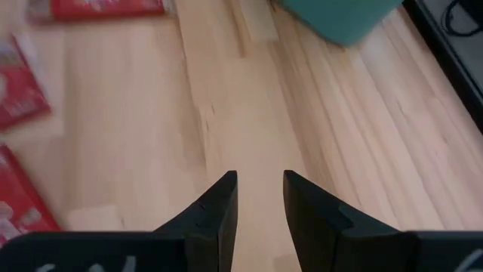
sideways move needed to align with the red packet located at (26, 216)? left: 19 centimetres
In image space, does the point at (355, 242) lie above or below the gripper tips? below
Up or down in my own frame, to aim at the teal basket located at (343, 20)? up
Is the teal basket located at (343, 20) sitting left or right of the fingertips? right
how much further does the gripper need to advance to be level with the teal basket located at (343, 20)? 26 centimetres
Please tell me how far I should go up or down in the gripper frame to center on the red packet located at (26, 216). down: 8 centimetres
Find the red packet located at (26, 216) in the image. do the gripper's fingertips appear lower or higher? higher
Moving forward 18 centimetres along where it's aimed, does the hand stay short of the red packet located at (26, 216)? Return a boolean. false
